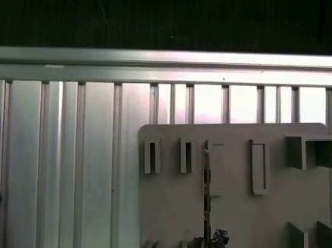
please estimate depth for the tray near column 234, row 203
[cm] 31.7 cm
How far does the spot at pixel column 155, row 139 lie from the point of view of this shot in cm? 30.4 cm
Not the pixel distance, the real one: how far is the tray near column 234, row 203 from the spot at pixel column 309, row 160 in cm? 9.6 cm
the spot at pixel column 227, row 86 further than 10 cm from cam Yes
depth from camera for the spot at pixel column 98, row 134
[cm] 33.0 cm
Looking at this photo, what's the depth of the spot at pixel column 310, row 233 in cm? 31.2 cm
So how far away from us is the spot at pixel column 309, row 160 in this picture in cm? 31.7 cm
